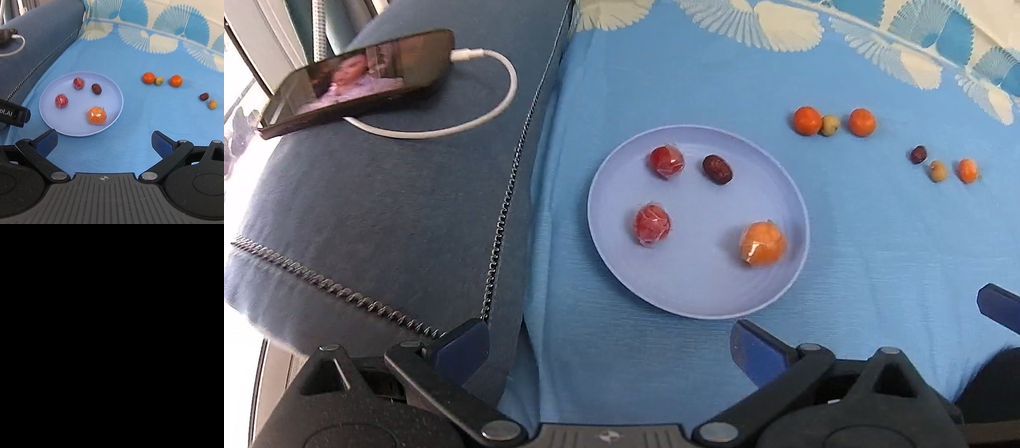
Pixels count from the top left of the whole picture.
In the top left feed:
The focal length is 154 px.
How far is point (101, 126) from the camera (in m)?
0.326
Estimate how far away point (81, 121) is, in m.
0.343
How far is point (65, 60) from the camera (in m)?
0.499
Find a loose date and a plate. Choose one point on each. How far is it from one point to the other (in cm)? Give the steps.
Loose date: pixel (203, 97), depth ~ 38.7 cm
Plate: pixel (48, 114), depth ~ 34.7 cm
Offset across the image ~ 42.8 cm
Depth offset = 38.7 - 34.7 = 4.0 cm
Total distance = sqrt(offset across the image**2 + depth offset**2) = sqrt(42.8**2 + 4.0**2) = 43.0 cm
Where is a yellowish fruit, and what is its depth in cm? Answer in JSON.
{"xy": [212, 104], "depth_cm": 36.1}
